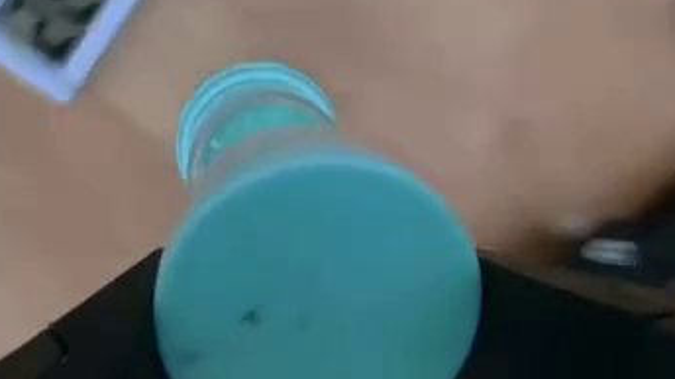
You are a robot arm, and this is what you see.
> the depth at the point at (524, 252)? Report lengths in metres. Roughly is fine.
0.24
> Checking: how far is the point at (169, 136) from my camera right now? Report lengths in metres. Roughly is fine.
0.19
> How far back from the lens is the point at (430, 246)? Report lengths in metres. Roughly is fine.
0.08
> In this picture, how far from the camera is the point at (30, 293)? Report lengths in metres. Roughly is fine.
0.20
